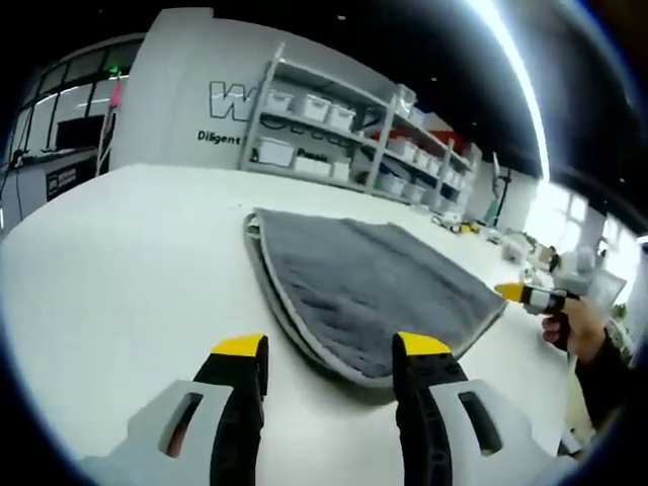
How far is the spot at x=321, y=180 from where the picture was taken? Give it in feet. Number only.
8.2
Give the depth of the spot at x=244, y=142 relative to the camera. Give it in feet. Number only.
7.4
How far is the spot at x=456, y=205 from where the picture was taken? Give it in feet. Number only.
13.2
Given the spot at x=289, y=216 and the spot at x=284, y=150, return the one farther from the camera.
spot at x=284, y=150
I'm wondering how far the spot at x=289, y=216 is from the spot at x=363, y=178. Give it in feet. Number only.
10.1
please estimate depth for the spot at x=363, y=178
Give it in feet. Number only.
10.6
The spot at x=456, y=205 to the spot at x=244, y=142, how far? Give it in feet. Number only.
13.8
What's the z-distance of the spot at x=380, y=277 from the camera? Give it in feet. Number only.
0.8
